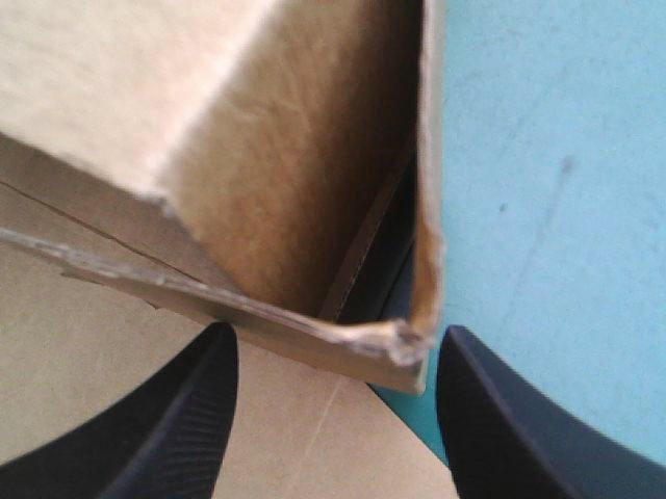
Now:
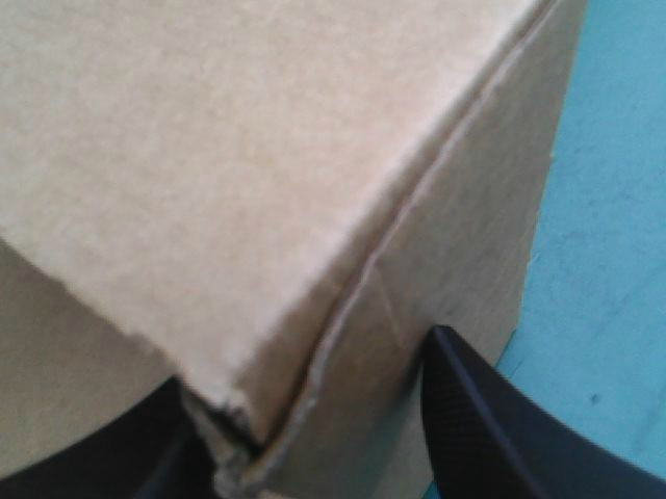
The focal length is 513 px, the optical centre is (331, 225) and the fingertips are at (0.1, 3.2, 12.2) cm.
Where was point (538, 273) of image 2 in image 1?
[446, 114]
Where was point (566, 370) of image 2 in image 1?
[478, 190]
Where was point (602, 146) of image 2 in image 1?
out of view
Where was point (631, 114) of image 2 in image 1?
out of view
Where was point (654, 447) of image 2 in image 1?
[553, 236]
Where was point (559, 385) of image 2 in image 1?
[473, 203]
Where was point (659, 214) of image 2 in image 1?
[541, 44]
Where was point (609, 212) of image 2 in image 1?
[500, 50]
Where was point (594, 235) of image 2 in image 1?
[490, 72]
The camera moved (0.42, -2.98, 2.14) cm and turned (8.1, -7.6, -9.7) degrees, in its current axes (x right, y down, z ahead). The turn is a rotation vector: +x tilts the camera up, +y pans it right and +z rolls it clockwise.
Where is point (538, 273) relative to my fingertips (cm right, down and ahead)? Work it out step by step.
Same point in image 1: (446, 114)
Lens distortion: small
With the camera's turn undone = (446, 114) rotated by (-8.1, 7.6, 9.7) degrees = (529, 212)
Disparity in y = 212 - 273 = -61 px
Pixels from centre = 212 - 225 = -13 px
Depth = (focal length * move down - pixels from centre * move ahead) / disparity = (513 * (-2.98) - (-13) * 2.14) / (-61) = (-1528.74 - (-27.82)) / (-61) = -1500.92 / (-61) = 24.6 cm
Right of the camera = (x - centre x) * depth / focal length = (538 - 331) * 24.6 / 513 = 9.9 cm
Down from the camera = (y - centre y) * depth / focal length = (273 - 225) * 24.6 / 513 = 2.3 cm
Offset = (right, down, depth) - fingertips = (9.9, 2.3, 24.6) - (0.1, 3.2, 12.2) = (9.8, -0.9, 12.4) cm
Between the fingers? no
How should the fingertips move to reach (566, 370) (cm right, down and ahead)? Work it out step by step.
Same point in image 1: (478, 190)
Lens distortion: small
With the camera's turn undone = (478, 190) rotated by (-8.1, 7.6, 9.7) degrees = (553, 295)
Disparity in y = 295 - 370 = -75 px
Pixels from centre = 295 - 225 = 70 px
Depth = (focal length * move down - pixels from centre * move ahead) / disparity = (513 * (-2.98) - 70 * 2.14) / (-75) = (-1528.74 - 149.8) / (-75) = -1678.54 / (-75) = 22.4 cm
Right of the camera ~ 10.1 cm
Down from the camera ~ 6.3 cm
Offset = (right, down, depth) - fingertips = (10.1, 6.3, 22.4) - (0.1, 3.2, 12.2) = (10.0, 3.1, 10.2) cm
Between the fingers? no
